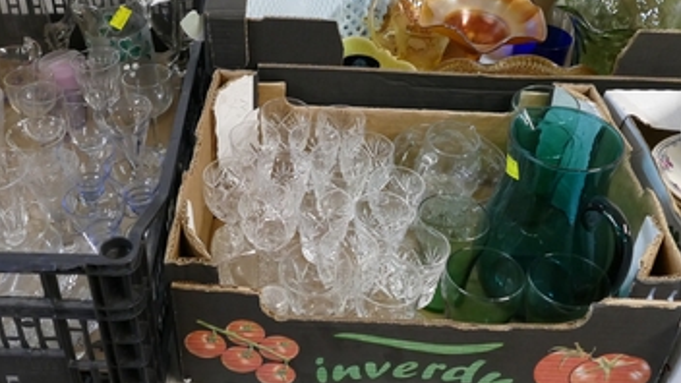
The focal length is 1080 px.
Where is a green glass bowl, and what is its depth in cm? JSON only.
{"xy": [623, 14], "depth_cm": 112.0}
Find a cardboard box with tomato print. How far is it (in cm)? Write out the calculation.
Pixel: (422, 343)
Edges: (167, 254), (678, 331)
Size in pixels = √((678 − 167)² + (331 − 254)²) = 517 px
Real size ≈ 42.9 cm
Depth = focal length × real size / size in pixels = 1080 × 42.9 / 517 = 89.6 cm
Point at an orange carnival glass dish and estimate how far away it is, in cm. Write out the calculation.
Pixel: (480, 14)
Edges: (418, 8), (544, 24)
Size in pixels = √((544 − 418)² + (24 − 8)²) = 127 px
Real size ≈ 13.4 cm
Depth = focal length × real size / size in pixels = 1080 × 13.4 / 127 = 114.0 cm
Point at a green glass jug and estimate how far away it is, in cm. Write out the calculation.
Pixel: (562, 192)
Edges: (540, 109), (608, 293)
Size in pixels = √((608 − 540)² + (293 − 109)²) = 196 px
Real size ≈ 17.9 cm
Depth = focal length × real size / size in pixels = 1080 × 17.9 / 196 = 98.6 cm
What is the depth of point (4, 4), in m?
1.23
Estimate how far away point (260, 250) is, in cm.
99.2
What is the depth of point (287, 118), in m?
1.05
